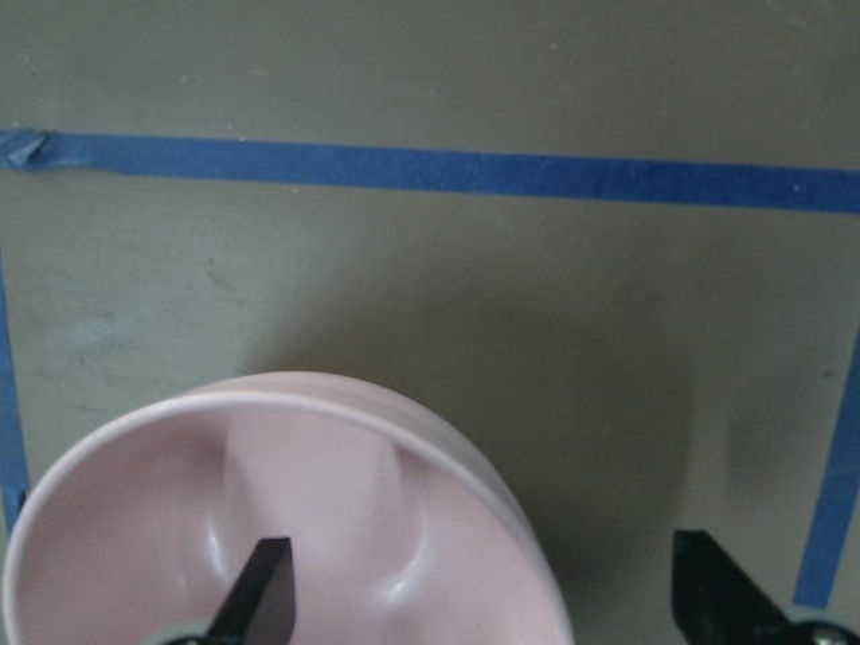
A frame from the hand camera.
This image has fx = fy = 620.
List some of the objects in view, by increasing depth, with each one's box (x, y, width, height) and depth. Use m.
blue tape: [0, 130, 860, 84]; 0.154 m
blue tape: [793, 336, 67, 273]; 0.164 m
pink bowl: [3, 372, 569, 273]; 0.174 m
blue tape: [0, 266, 30, 266]; 0.188 m

